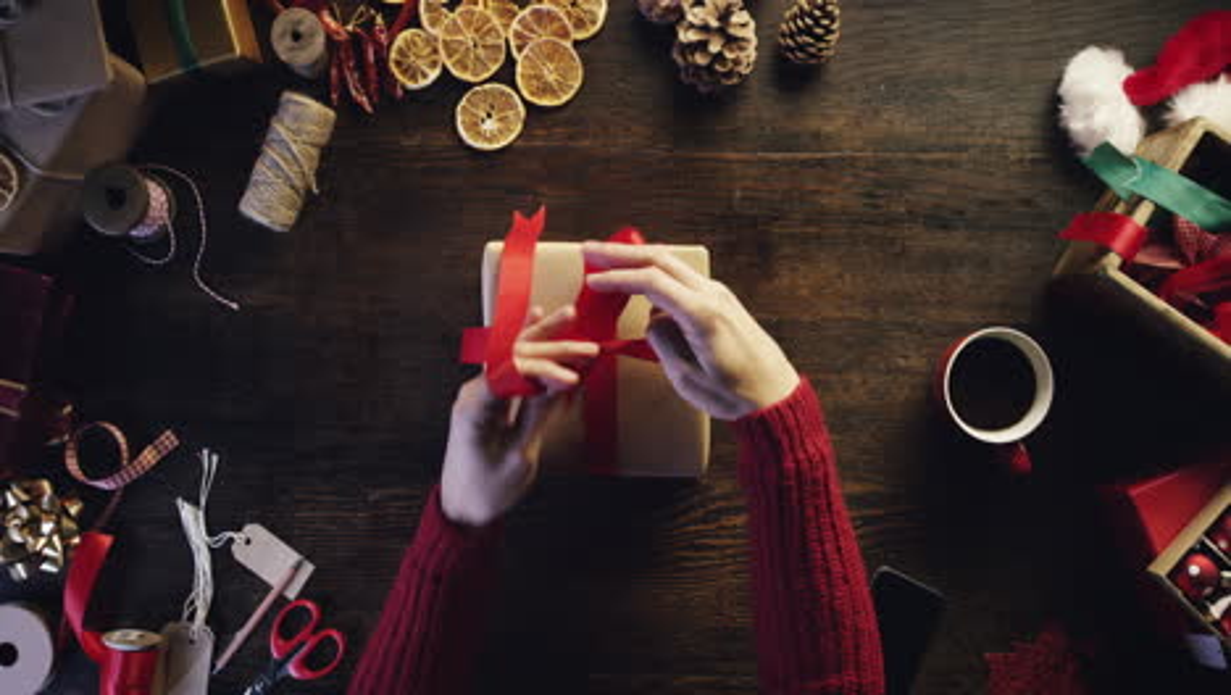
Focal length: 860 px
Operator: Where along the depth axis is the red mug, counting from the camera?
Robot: 72.3 centimeters.
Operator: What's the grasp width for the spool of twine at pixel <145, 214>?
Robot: 6.9 centimeters.
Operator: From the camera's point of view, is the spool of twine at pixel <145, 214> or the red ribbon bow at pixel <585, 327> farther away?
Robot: The spool of twine.
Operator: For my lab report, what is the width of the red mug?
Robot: 9.2 centimeters.
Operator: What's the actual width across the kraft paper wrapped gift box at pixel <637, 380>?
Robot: 18.0 centimeters.
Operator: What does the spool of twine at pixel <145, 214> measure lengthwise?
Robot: 16.0 centimeters.
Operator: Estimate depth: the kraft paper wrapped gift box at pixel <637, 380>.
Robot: 66.2 centimeters.
